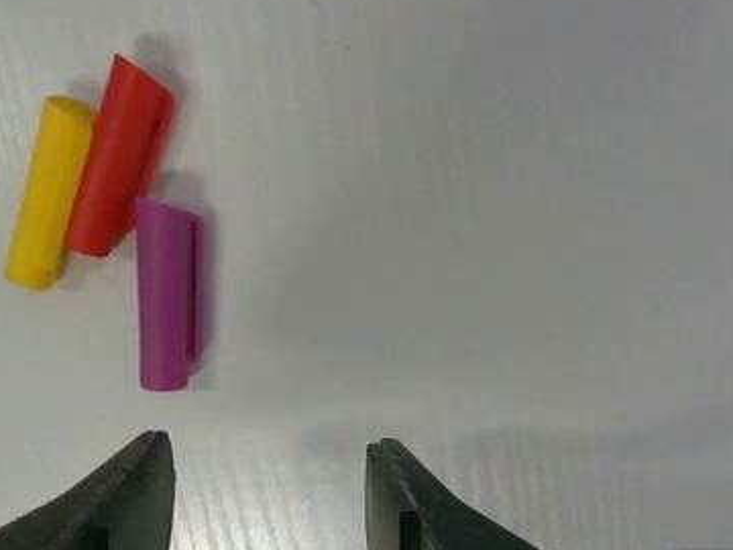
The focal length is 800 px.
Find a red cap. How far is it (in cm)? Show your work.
Pixel: (137, 106)
Endpoints: (96, 254), (147, 74)
Apparent size = √((147 − 96)² + (254 − 74)²) = 187 px
True size ≈ 3.9 cm
Depth = focal length × true size / apparent size = 800 × 3.9 / 187 = 16.7 cm
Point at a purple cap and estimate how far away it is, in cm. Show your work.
Pixel: (170, 233)
Endpoints: (171, 206), (171, 390)
Apparent size = 390 − 206 = 184 px
True size ≈ 4.0 cm
Depth = focal length × true size / apparent size = 800 × 4.0 / 184 = 17.4 cm
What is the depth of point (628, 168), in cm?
16.2
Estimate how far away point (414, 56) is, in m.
0.164
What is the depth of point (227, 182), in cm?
17.5
